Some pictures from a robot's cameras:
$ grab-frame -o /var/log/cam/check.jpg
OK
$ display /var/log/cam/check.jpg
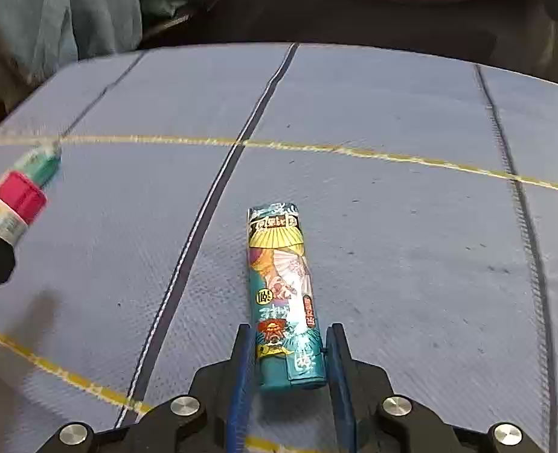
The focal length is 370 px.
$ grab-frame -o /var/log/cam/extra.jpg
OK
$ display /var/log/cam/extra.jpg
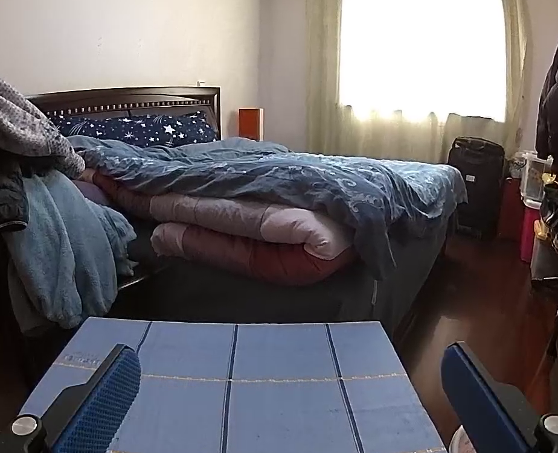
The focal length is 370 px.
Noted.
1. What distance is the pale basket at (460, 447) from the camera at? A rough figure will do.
18 inches.
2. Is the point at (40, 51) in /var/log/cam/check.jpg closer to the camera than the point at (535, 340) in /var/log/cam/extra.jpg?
Yep.
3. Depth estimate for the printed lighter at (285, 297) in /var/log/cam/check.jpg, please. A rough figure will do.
5 inches.
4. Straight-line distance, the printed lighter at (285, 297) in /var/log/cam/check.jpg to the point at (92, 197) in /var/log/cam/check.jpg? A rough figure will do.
6 inches.
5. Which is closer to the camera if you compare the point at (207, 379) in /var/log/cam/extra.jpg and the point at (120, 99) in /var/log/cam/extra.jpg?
The point at (207, 379) in /var/log/cam/extra.jpg.
